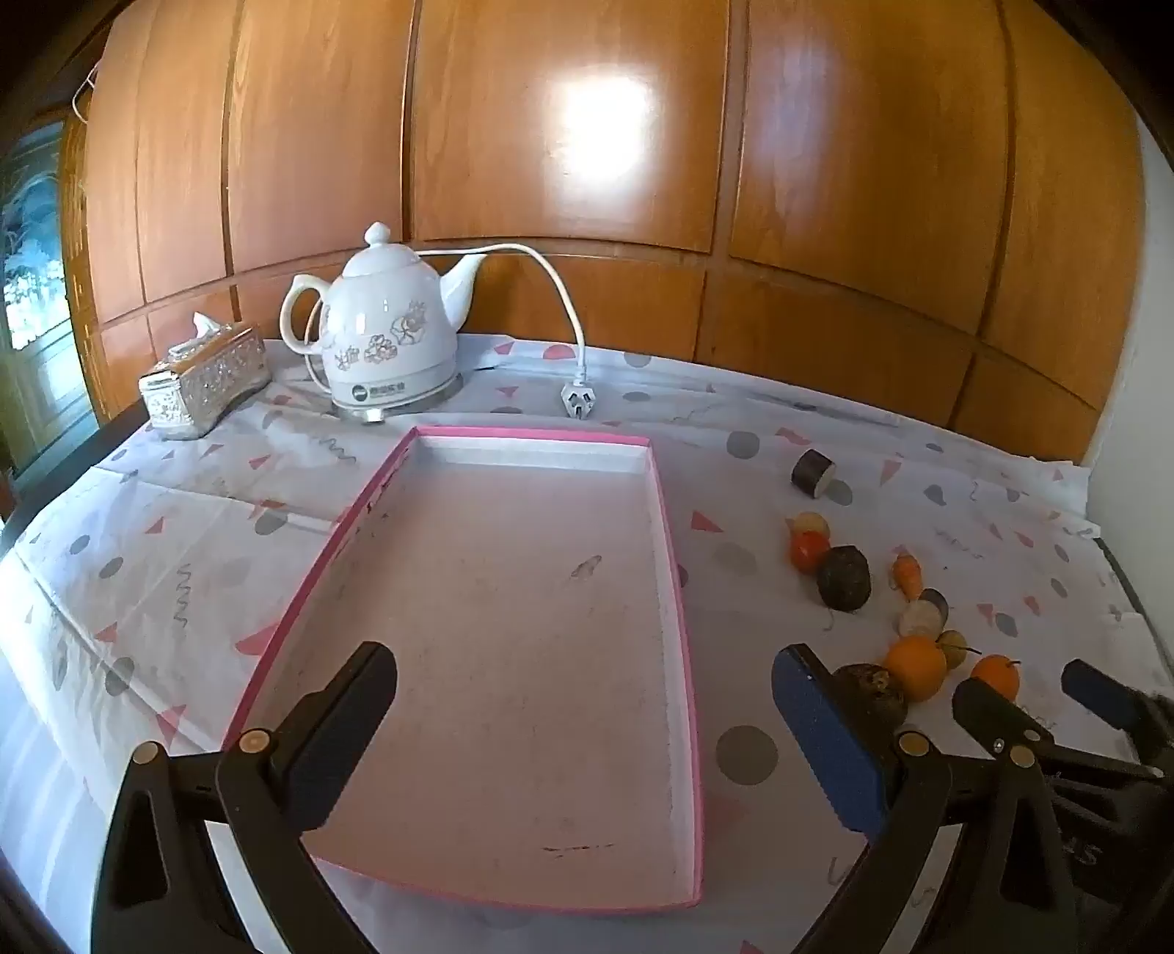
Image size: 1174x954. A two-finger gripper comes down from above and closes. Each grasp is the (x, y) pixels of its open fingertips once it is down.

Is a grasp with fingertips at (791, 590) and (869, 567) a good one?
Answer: Yes

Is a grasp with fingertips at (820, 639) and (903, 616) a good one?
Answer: No

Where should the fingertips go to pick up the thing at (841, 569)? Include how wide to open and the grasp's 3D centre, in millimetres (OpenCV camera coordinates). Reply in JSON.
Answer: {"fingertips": [[790, 587], [875, 575]], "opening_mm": 79, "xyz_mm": [166, 46, 259]}

